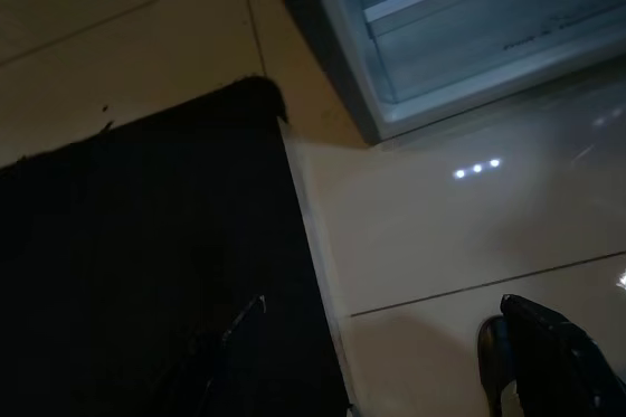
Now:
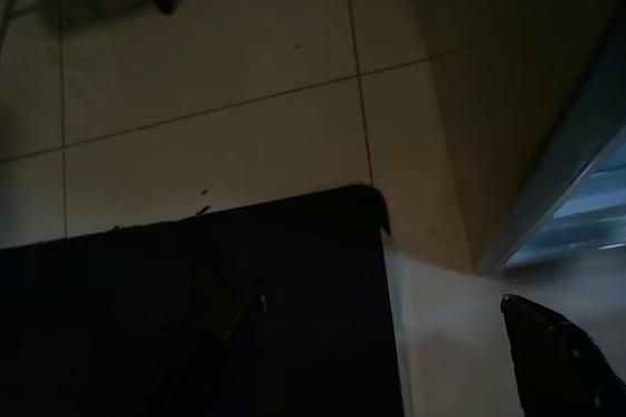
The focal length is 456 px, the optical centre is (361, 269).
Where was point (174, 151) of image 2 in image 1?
[72, 72]
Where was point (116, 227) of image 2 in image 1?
[23, 157]
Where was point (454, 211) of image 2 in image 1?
hidden
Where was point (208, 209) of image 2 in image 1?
[112, 124]
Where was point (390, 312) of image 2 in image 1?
[294, 195]
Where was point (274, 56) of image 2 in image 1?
out of view
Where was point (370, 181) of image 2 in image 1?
[263, 72]
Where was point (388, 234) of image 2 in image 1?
[286, 122]
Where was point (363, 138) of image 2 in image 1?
[254, 33]
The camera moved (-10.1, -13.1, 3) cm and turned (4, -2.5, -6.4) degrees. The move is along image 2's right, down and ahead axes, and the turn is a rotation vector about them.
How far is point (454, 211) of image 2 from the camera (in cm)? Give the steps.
Same point in image 1: hidden, so can't triangulate
Depth by eye ≈ 66.2 cm
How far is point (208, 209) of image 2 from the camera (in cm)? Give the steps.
Same point in image 1: (112, 124)
Lens distortion: small
Without the rotation = (112, 124) rotated by (-4, 2.5, 6.4) degrees = (157, 137)
Shift in y = 137 - 209 = -72 px
Pixels from centre = 137 - 269 = -132 px
Depth = (focal length · move down - pixels from centre · move ahead) / shift = (456 · (-13.1) - (-132) · 3) / (-72) = (-5973.6 - (-396)) / (-72) = -5577.6 / (-72) = 77.5 cm
